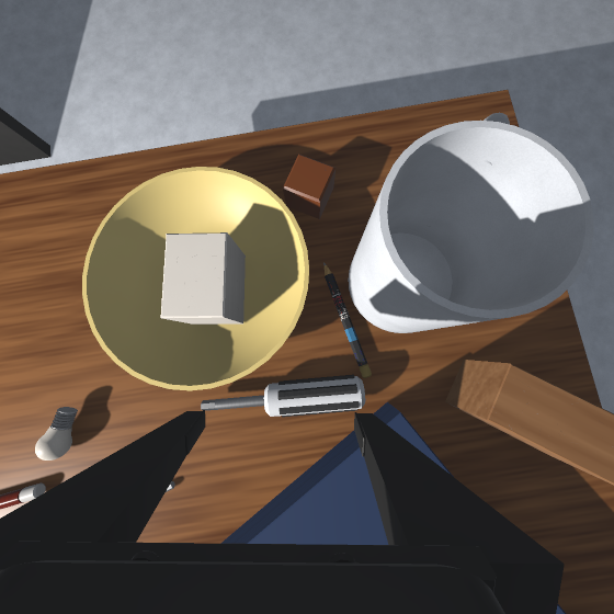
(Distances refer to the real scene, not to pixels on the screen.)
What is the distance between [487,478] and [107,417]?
273 mm

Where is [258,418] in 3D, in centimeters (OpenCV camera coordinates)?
(-3.5, 8.1, 20.5)

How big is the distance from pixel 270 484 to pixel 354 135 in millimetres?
276

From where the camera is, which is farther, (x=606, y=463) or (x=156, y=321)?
(x=156, y=321)

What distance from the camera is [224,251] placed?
171 millimetres

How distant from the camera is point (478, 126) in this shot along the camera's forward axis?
11.2 centimetres

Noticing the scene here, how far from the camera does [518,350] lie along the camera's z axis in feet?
0.674

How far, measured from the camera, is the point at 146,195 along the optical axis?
0.664 feet

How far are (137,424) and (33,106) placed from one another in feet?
5.376

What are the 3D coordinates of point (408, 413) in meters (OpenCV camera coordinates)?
(0.072, 0.076, 0.202)

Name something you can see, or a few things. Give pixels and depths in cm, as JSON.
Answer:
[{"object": "pencil", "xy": [347, 322], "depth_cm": 20.6}, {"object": "screwdriver", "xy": [302, 397], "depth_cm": 18.4}, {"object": "block", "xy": [203, 279], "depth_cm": 16.9}, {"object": "bulb", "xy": [57, 435], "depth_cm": 19.3}, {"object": "bowl", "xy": [138, 277], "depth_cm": 21.3}, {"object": "mug", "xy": [472, 229], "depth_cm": 17.1}]

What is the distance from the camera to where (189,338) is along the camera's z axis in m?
0.209

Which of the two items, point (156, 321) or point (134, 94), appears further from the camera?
point (134, 94)

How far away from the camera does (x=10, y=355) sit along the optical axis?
0.218 m

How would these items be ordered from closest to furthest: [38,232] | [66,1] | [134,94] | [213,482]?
1. [213,482]
2. [38,232]
3. [134,94]
4. [66,1]

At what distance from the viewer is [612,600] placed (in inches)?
7.14

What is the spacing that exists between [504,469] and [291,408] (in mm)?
154

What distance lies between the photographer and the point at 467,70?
110.7 cm
